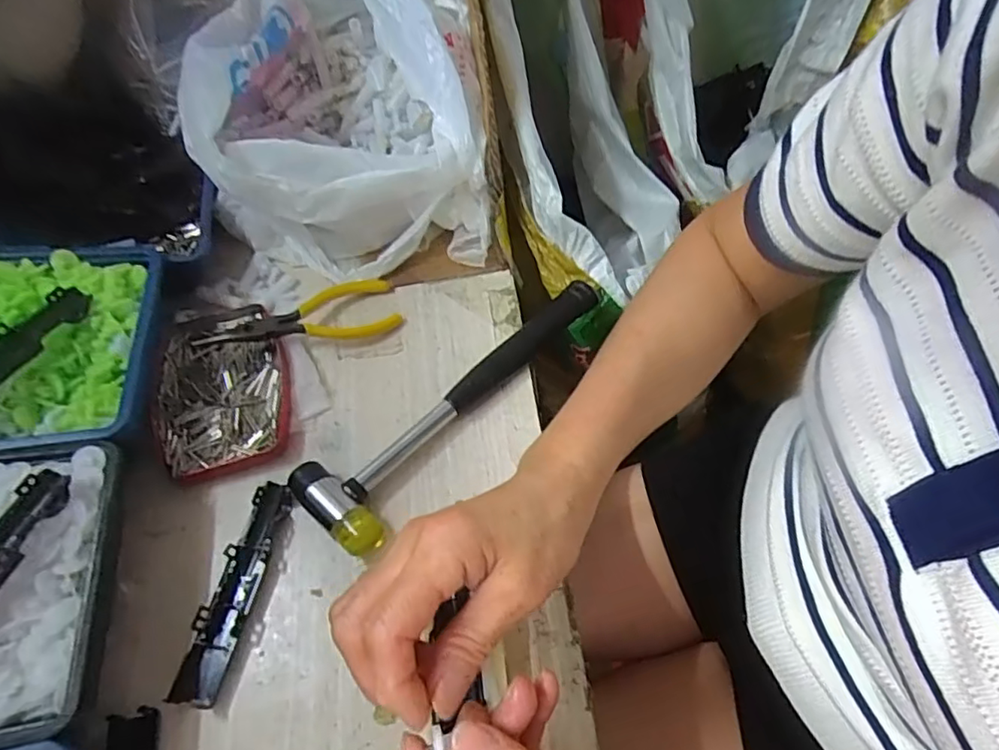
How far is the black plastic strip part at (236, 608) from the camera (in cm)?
32.8
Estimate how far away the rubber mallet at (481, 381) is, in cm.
38.0
